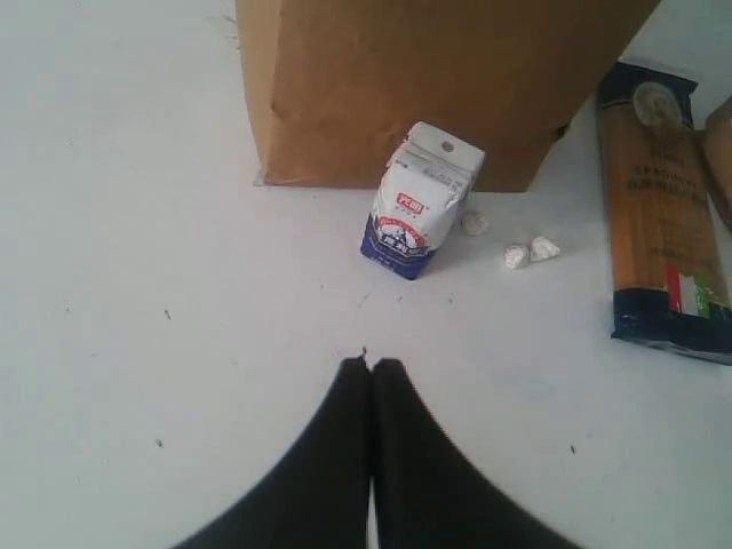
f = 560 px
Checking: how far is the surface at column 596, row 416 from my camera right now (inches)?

14.6 inches or so.

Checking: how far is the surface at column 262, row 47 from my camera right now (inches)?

13.4 inches or so.

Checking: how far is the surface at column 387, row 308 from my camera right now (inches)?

15.1 inches or so.

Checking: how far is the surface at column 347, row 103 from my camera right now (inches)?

13.4 inches or so.

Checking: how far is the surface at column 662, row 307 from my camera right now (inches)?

15.5 inches or so.

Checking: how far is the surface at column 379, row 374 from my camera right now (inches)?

4.2 inches or so.

